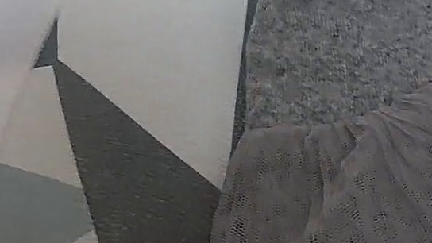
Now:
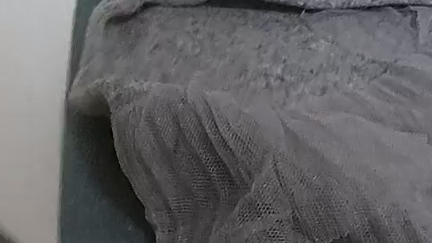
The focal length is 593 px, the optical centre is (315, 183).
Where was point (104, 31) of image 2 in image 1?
out of view
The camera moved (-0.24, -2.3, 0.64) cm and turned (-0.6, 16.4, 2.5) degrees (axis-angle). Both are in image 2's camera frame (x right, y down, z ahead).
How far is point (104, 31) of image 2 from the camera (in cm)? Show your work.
Match in image 1: out of view, so can't triangulate
Depth by eye ≈ 21.9 cm
